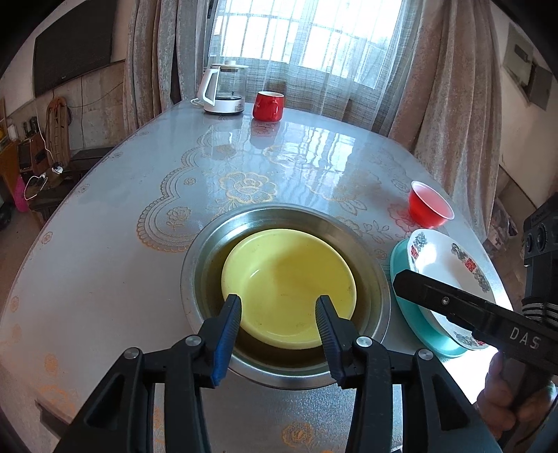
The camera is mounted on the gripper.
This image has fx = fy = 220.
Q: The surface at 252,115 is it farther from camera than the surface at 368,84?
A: no
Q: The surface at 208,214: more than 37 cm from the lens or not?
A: no
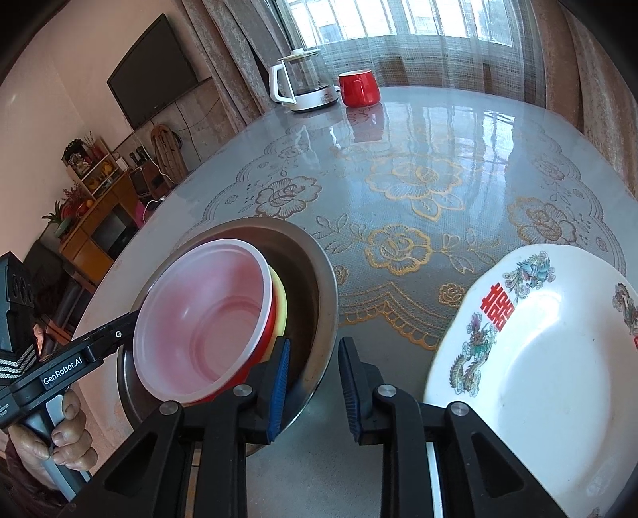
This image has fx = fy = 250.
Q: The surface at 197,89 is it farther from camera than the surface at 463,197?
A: yes
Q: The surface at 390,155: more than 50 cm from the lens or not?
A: no
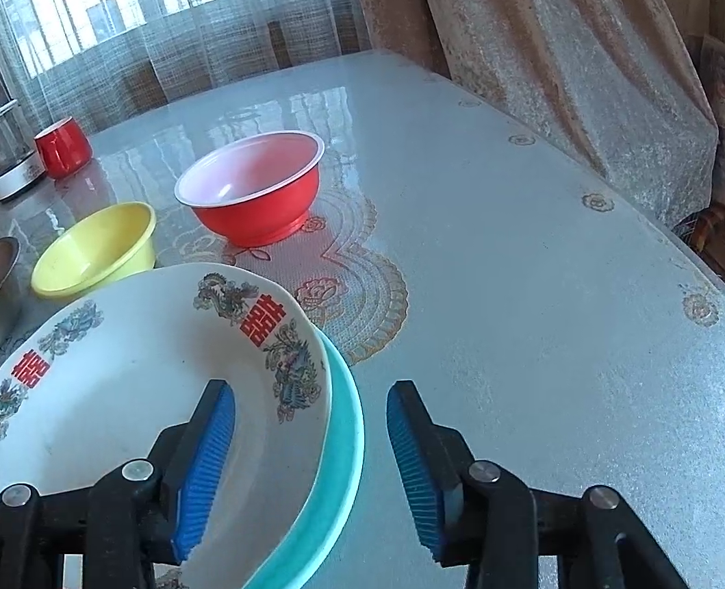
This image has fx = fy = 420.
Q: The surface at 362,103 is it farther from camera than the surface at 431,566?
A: yes
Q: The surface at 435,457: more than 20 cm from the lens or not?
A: no
